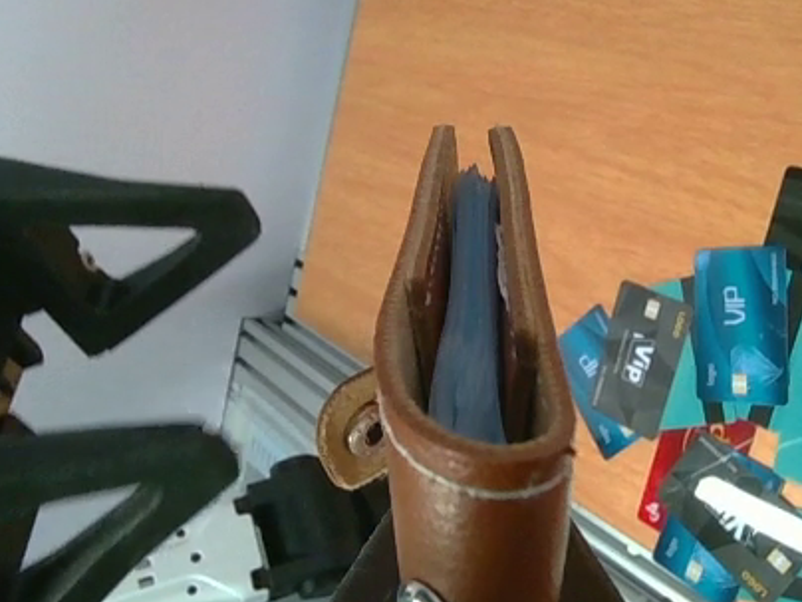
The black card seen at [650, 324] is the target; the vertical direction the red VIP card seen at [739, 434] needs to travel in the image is up.
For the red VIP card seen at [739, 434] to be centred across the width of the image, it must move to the left.
